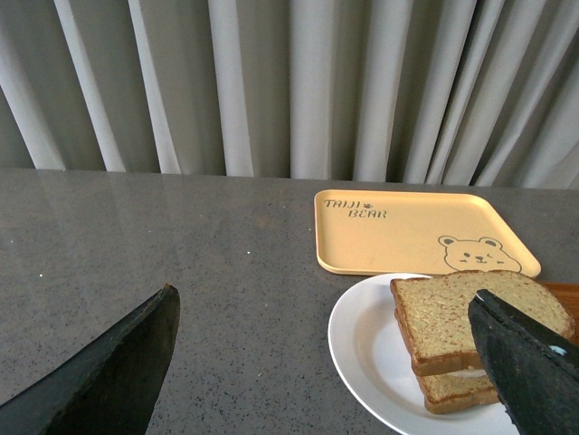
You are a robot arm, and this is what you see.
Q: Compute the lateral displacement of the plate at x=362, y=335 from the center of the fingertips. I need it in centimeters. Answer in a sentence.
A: The horizontal offset in the image from the tool tip to the plate at x=362, y=335 is 6.9cm right.
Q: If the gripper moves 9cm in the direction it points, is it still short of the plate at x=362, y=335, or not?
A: yep
